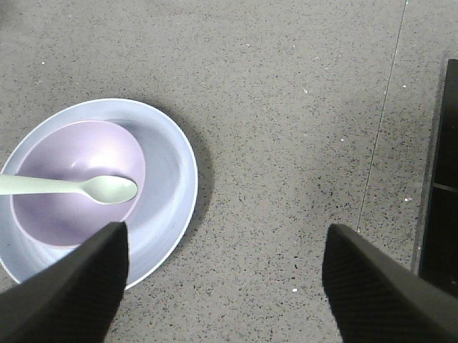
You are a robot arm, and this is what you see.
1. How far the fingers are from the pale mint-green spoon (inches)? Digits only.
11.3
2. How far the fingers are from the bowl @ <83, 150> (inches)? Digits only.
12.6
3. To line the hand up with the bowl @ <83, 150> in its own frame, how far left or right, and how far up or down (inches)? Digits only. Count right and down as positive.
[-6.2, 2.3]
